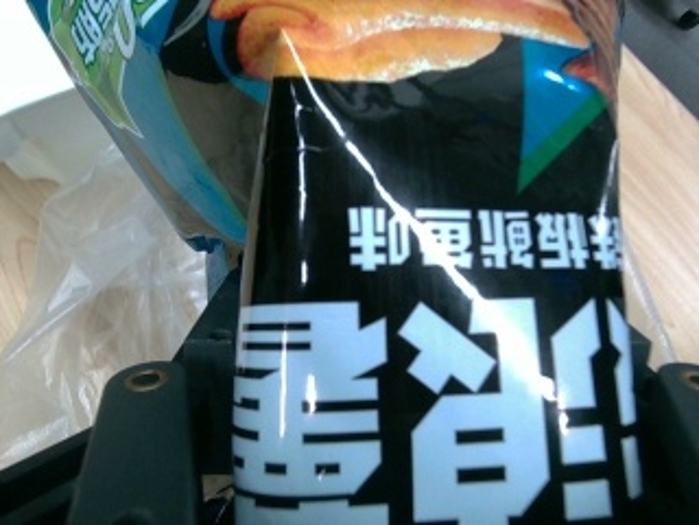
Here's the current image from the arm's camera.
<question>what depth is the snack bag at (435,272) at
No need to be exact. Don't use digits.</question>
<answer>six centimetres</answer>
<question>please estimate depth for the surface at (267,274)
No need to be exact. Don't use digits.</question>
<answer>six centimetres</answer>
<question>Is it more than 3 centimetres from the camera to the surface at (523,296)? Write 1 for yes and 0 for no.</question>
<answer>1</answer>
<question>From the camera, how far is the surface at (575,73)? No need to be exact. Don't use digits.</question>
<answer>seven centimetres</answer>
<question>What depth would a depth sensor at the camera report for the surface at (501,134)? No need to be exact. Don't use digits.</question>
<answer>six centimetres</answer>
